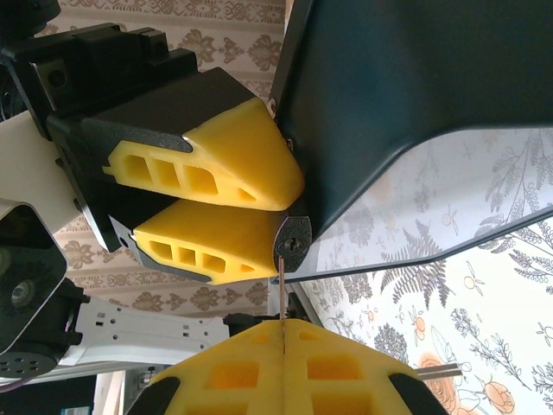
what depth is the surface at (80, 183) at about 133 millimeters
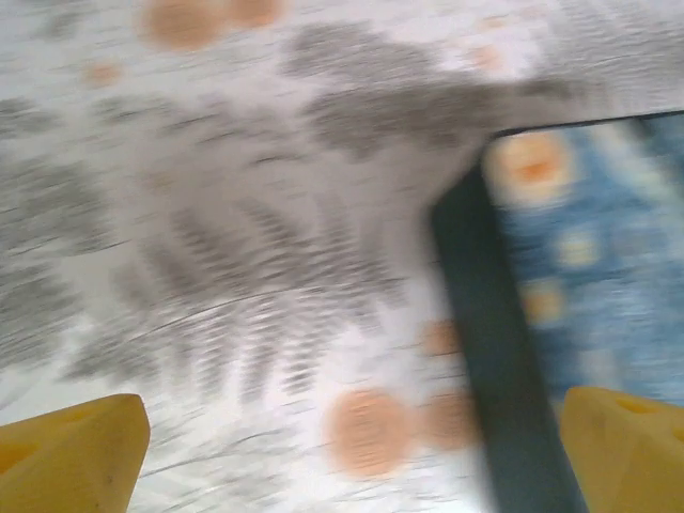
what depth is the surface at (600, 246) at about 152 millimeters
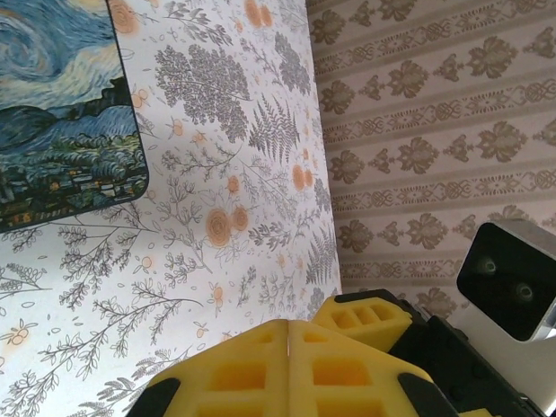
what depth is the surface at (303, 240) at about 537 millimeters
